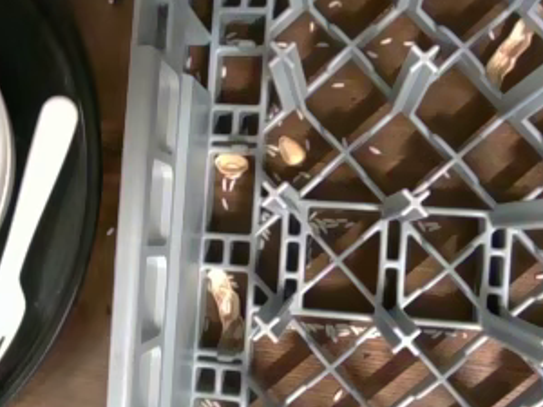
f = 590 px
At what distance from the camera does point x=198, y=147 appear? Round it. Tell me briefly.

Approximately 11 inches.

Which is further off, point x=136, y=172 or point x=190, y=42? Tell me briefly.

Looks like point x=190, y=42.

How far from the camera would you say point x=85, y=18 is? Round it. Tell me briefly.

About 13 inches.

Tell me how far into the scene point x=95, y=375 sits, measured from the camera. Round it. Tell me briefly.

Around 13 inches.

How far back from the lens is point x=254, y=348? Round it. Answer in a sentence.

The depth is 12 inches.

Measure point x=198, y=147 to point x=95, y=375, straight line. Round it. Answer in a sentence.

My estimate is 6 inches.

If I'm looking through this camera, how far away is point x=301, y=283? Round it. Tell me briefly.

12 inches or so.

